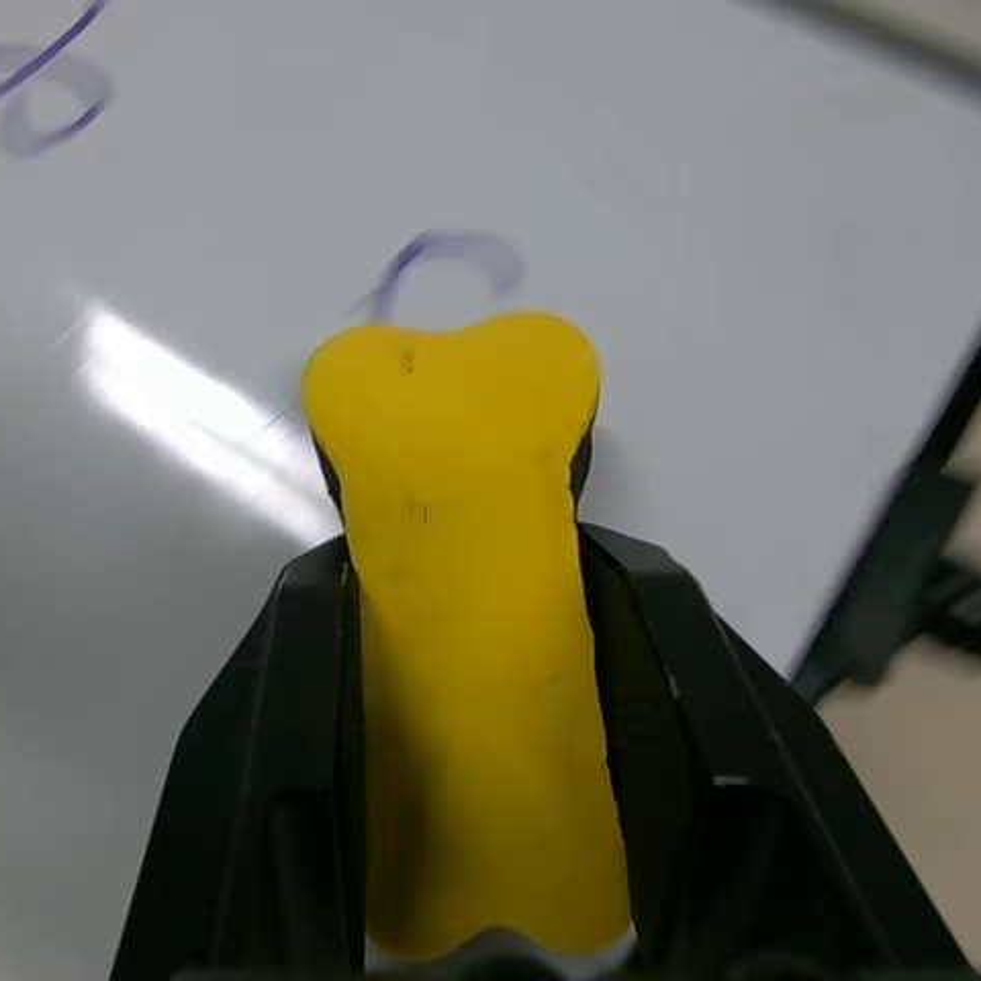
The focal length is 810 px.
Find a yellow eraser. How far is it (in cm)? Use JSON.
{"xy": [464, 616], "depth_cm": 8.6}
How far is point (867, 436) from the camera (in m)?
0.123
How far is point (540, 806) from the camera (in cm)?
8.1
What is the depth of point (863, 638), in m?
0.114
